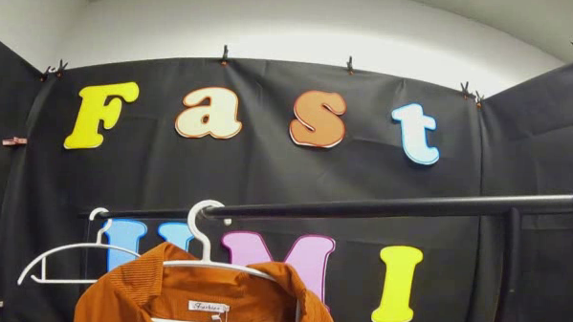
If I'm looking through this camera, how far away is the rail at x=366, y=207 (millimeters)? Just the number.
287
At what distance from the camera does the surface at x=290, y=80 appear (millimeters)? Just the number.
1187
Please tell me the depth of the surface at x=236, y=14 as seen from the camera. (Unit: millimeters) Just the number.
1478
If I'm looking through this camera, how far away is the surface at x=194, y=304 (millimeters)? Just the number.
365
